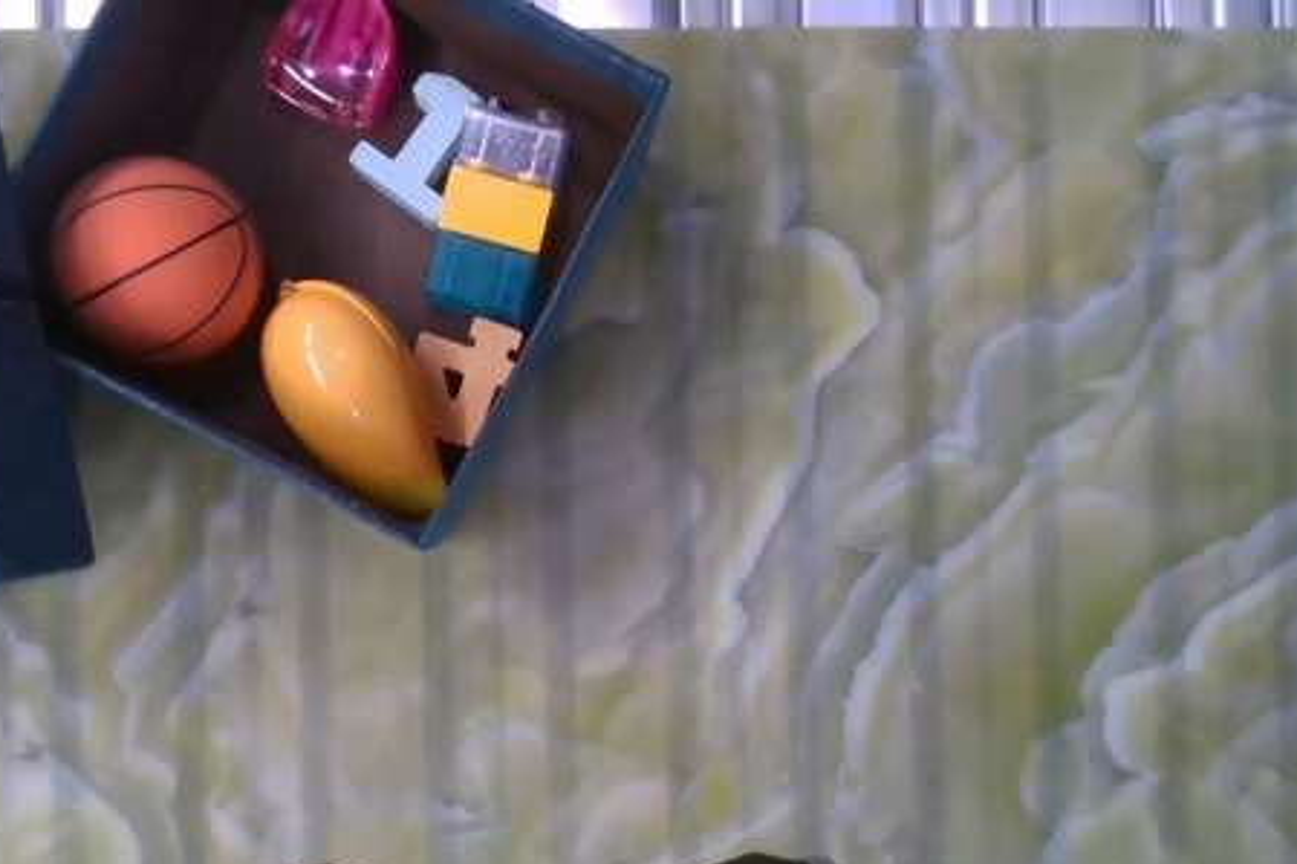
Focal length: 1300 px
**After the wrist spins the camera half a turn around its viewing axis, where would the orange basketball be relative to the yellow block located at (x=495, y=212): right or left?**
Right.

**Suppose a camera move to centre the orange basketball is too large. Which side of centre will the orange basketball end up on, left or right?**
Right.

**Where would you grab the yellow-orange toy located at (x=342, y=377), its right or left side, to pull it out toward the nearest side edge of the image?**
Left.

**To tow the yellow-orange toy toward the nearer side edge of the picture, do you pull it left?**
Yes.

